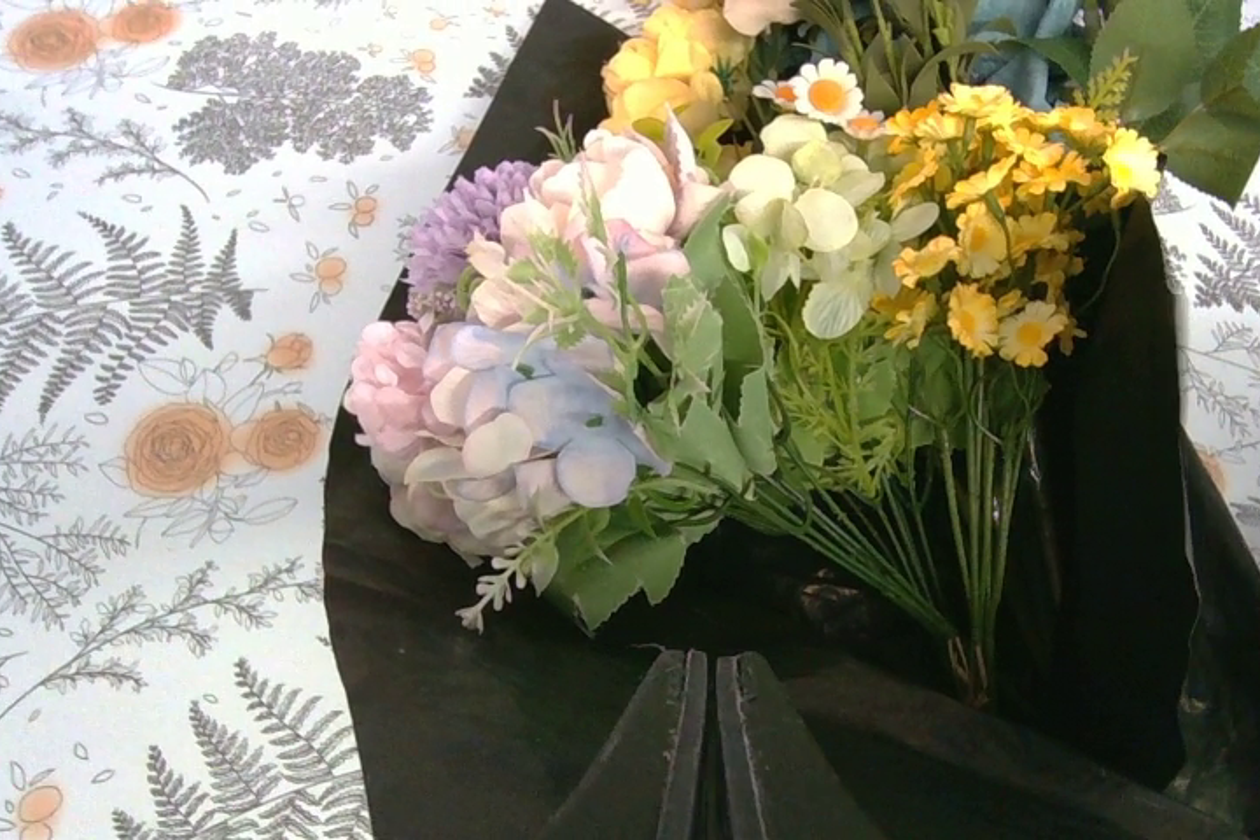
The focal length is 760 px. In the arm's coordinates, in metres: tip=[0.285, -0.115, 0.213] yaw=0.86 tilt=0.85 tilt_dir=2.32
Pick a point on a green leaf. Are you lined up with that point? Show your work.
Green leaf: pixel (1241, 91)
Going straight down, the gripper lands at: (651, 724)
Error right in the image ≈ 0.191 m
Error up in the image ≈ 0.197 m
Image right, in the arm's axes = (cos(yaw), sin(yaw)) = (cos(0.86), sin(0.86)) = (0.652, 0.758)
Image up, in the arm's axes = (-sin(yaw), cos(yaw)) = (-0.758, 0.652)
Move = error right × image right + error up × image up = 0.191 × (0.652, 0.758) + 0.197 × (-0.758, 0.652) = (-0.025, 0.273) m
Goal = tip + move = (0.285, -0.115) + (-0.025, 0.273) = (0.260, 0.158) m
Length of the move = √((-0.025)² + 0.273²) = 0.274 m
Lined up (within 0.02 m)? 0.274 ≥ 0.02, so no
